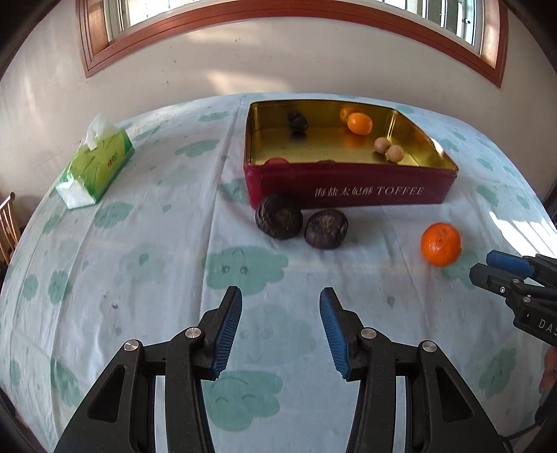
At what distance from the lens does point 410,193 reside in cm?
19.0

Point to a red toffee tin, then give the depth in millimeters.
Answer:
(348, 190), 183 millimeters

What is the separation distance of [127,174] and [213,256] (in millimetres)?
225

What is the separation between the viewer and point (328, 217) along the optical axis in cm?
16.5

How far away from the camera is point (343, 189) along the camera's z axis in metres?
0.182

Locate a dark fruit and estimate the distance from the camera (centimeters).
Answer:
[298,124], 28.0 centimeters

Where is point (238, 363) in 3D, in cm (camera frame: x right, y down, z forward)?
(-2.7, 8.4, 12.0)

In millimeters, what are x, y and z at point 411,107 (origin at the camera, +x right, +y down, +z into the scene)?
(358, -348, 424)

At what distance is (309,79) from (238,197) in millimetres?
515

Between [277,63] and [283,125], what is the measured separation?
0.351 metres

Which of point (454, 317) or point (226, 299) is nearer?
point (226, 299)

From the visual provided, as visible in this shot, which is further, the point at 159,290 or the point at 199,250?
the point at 199,250

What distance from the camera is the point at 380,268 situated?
16.0 centimetres

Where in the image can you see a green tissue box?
(95, 166)

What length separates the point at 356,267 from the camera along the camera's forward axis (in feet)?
0.530

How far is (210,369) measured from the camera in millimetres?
62

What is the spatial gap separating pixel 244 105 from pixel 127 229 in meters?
0.339

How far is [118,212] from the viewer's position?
0.685 feet

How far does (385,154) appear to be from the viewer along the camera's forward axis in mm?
258

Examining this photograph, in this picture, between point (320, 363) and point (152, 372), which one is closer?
point (152, 372)

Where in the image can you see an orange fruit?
(359, 123)
